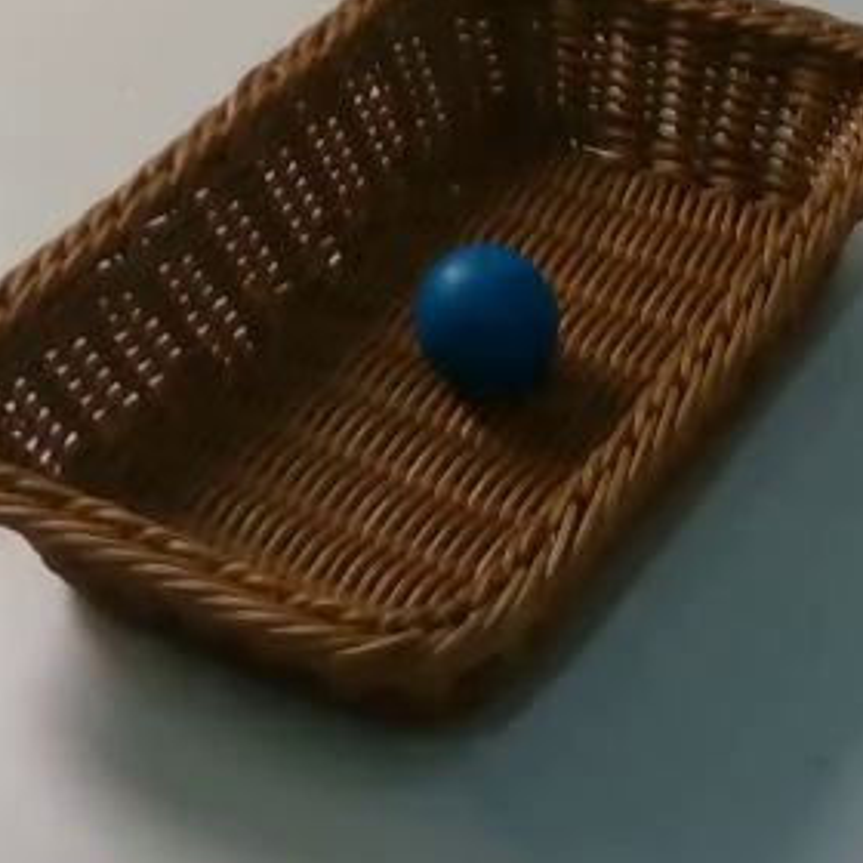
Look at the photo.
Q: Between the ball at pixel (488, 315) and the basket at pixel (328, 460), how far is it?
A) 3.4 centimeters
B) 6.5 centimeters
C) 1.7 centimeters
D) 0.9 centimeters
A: B
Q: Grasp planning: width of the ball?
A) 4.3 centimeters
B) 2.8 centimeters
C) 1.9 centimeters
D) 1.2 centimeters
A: A
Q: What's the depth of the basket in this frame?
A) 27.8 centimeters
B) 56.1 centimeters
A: B
